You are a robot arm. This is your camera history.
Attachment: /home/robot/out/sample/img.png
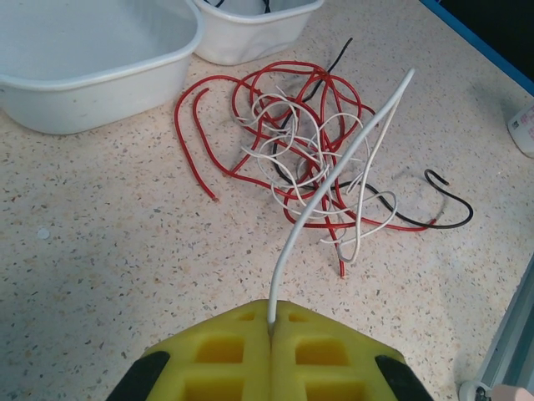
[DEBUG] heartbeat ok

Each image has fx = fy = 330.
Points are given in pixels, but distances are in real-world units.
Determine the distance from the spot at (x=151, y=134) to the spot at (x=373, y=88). 0.271 meters
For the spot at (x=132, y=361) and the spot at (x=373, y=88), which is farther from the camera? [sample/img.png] The spot at (x=373, y=88)
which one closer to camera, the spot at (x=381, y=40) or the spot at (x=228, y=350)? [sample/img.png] The spot at (x=228, y=350)
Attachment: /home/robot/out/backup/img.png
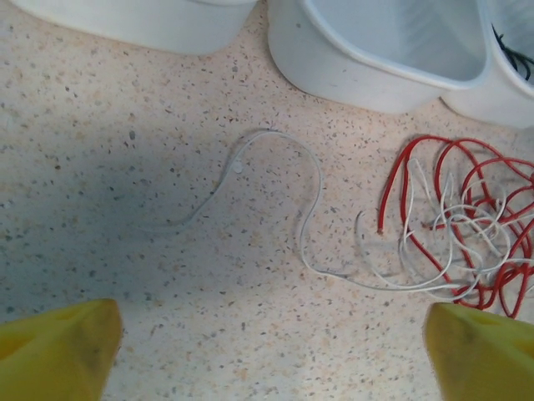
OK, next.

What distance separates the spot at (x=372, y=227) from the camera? 0.234 meters
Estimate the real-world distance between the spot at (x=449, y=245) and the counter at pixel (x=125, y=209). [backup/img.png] 0.242 meters
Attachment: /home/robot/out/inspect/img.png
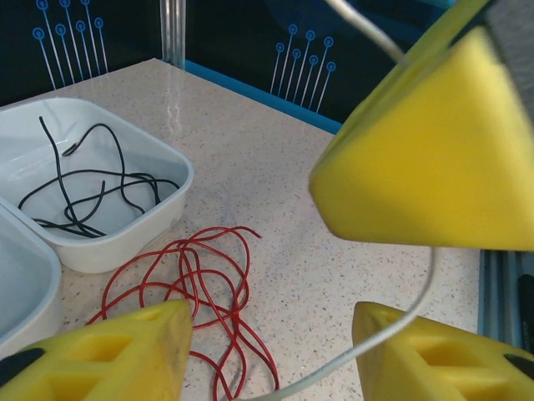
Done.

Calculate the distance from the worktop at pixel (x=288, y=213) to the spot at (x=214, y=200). 0.098 meters
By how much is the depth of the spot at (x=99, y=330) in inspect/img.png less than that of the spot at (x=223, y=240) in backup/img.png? 0.117 meters
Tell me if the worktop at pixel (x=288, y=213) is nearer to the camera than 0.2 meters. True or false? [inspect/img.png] False
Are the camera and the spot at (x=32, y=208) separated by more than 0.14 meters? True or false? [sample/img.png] True
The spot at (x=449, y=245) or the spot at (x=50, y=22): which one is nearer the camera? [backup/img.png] The spot at (x=50, y=22)
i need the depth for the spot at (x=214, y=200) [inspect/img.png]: 0.421 meters
